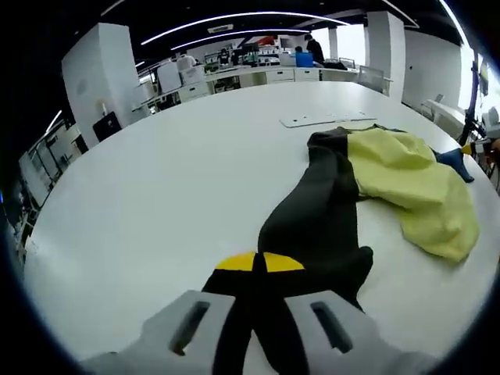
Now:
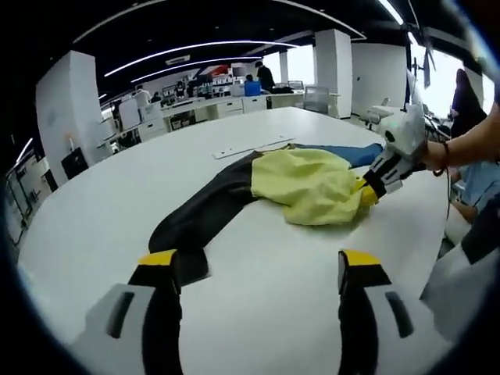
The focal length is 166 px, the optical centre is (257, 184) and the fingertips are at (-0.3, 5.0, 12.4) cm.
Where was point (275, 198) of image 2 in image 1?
[391, 198]
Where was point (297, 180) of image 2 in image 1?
[408, 177]
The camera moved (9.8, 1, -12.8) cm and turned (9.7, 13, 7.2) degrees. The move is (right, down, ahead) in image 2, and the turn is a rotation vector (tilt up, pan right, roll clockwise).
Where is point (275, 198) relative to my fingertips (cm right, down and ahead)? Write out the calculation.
Match in image 1: (391, 198)
Lens distortion: too large to triangulate
Depth ≈ 30.6 cm
Right of the camera = (x - centre x) × depth / focal length = (275 - 257) × 30.6 / 166 = 3.3 cm
Down from the camera = (y - centre y) × depth / focal length = (198 - 184) × 30.6 / 166 = 2.6 cm
From the fingertips = (right, down, depth) - fingertips = (3.3, 2.6, 30.6) - (-0.3, 5.0, 12.4) = (3.6, -2.4, 18.2) cm
Between the fingers? no
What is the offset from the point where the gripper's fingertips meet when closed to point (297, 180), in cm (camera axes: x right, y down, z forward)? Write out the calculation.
Match in image 1: (408, 177)
Lens distortion: too large to triangulate
Depth ≈ 35.3 cm
Right of the camera ≈ 8.7 cm
Down from the camera ≈ -0.7 cm
From the fingertips = (right, down, depth) - fingertips = (8.7, -0.7, 35.3) - (-0.3, 5.0, 12.4) = (9.0, -5.7, 22.9) cm
Between the fingers? no
